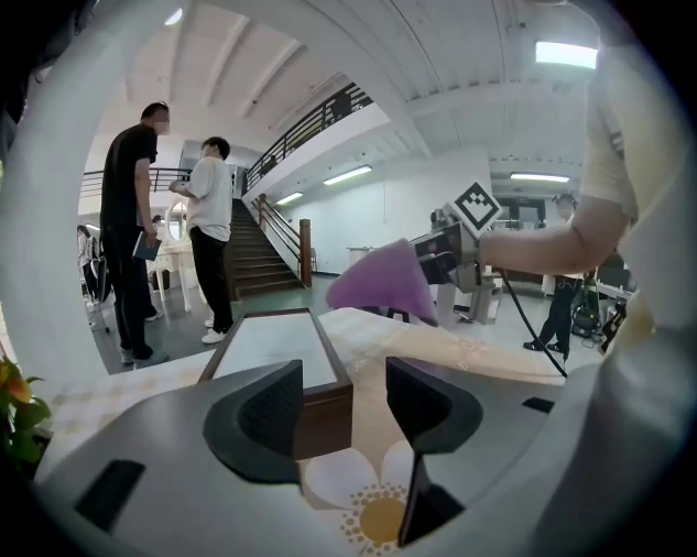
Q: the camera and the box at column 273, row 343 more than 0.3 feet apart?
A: Yes
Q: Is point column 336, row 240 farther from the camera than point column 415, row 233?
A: Yes
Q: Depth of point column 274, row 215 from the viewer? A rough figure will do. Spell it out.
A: Twelve feet
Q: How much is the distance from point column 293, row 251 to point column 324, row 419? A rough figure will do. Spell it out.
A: Eleven feet
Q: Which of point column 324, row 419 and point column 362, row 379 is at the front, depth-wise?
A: Point column 324, row 419
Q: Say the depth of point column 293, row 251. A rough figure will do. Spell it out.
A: Eleven feet
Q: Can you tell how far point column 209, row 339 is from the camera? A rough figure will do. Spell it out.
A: Three feet
